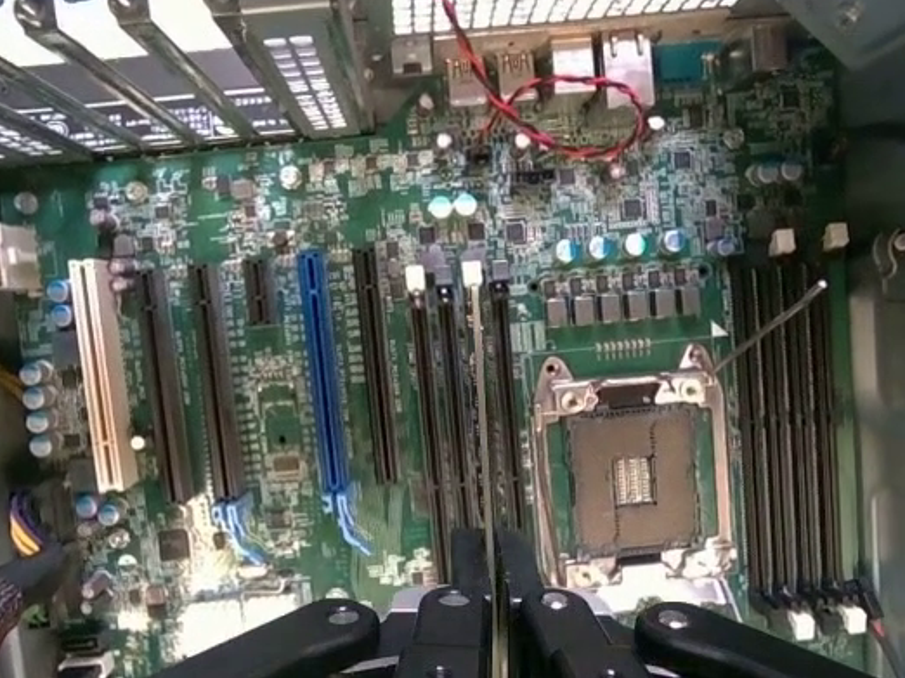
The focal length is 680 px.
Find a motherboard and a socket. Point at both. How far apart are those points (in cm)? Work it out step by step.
Motherboard: at (283, 248), depth: about 26.3 cm
Socket: at (638, 472), depth: about 27.1 cm
Gap across the image: about 16.5 cm
Depth gap = 27.1 - 26.3 = 0.8 cm
Total distance = sqrt(gap across the image^2 + depth gap^2) = sqrt(16.5^2 + 0.8^2) = 16.5 cm
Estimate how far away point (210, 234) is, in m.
0.262
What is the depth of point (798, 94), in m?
0.265
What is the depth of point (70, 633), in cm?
26.9
